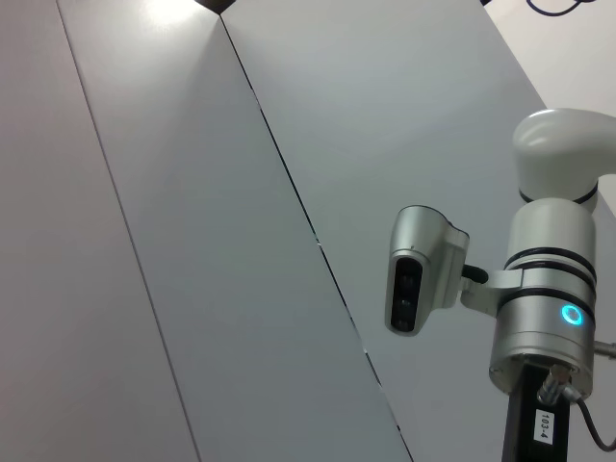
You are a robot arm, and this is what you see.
Prompt: Which of these is closer to the viewer: point (16, 35) or point (205, 64)?
Response: point (16, 35)

Prompt: depth of point (601, 264)
Use mm. A rough figure will do.
Response: 845

Prompt: Find the distance between point (423, 86) and the camera. Use mm. A rough figure will do.
Response: 1002

Prompt: How much distance lies between point (16, 35) and point (499, 44), point to point? Use mm. A rough figure will do.
Response: 706

Prompt: Can you estimate how far point (601, 264) is from point (423, 86)? Use mm. A rough figure will do.
Response: 400

